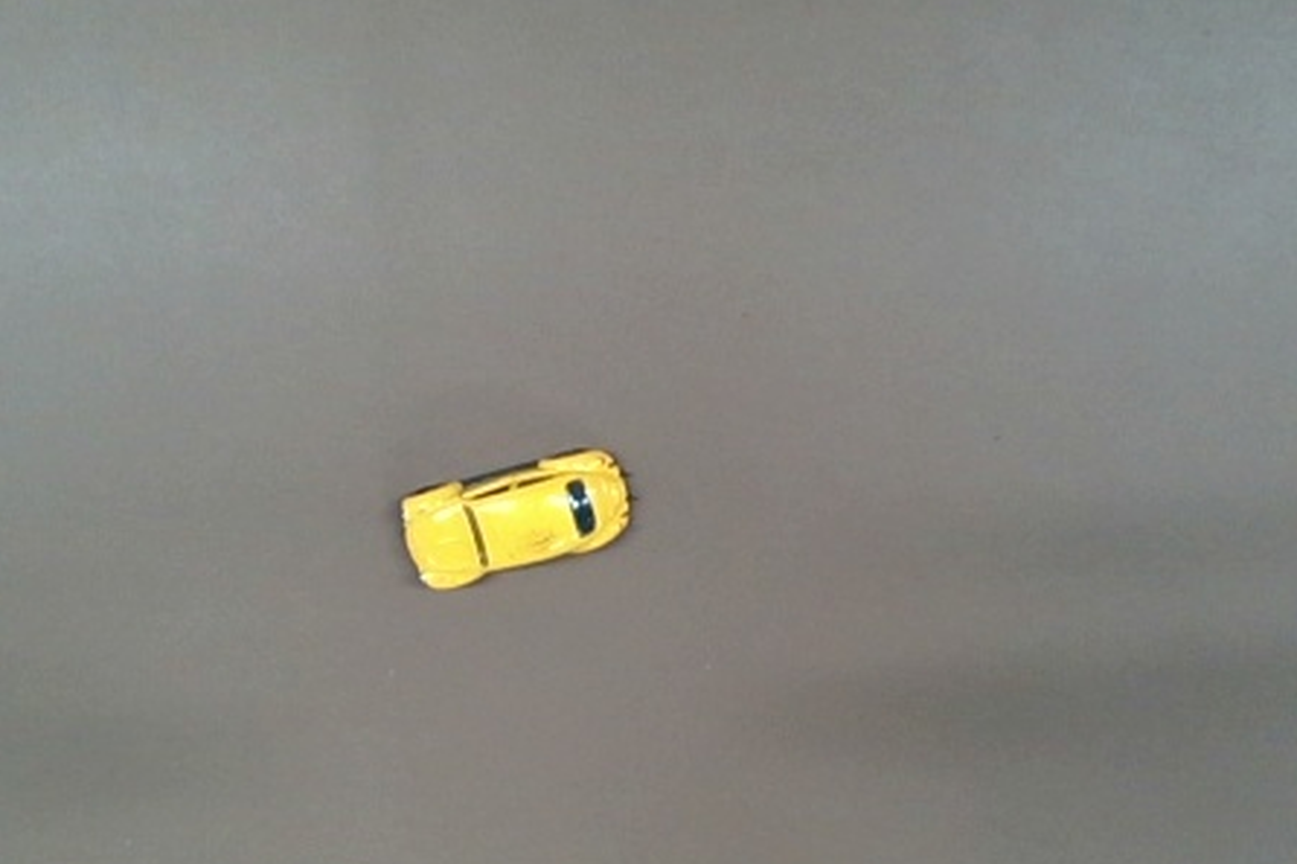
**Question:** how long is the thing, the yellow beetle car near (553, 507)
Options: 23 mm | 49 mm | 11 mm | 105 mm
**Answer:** 105 mm

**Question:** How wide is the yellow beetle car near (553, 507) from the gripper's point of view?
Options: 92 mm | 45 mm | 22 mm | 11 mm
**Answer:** 45 mm

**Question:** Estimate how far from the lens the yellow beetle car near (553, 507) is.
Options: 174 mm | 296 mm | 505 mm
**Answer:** 505 mm

